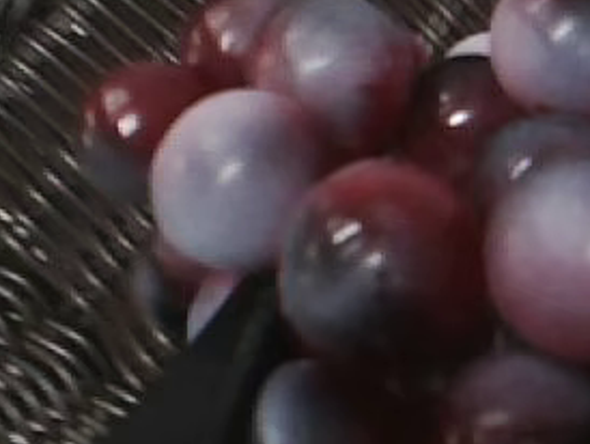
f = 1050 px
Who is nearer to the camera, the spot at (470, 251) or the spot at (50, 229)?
spot at (470, 251)
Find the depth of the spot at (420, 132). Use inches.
4.6
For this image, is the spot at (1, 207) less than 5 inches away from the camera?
No.
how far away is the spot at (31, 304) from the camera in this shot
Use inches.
10.4
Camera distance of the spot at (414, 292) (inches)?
3.8
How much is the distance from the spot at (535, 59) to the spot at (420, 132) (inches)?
0.6
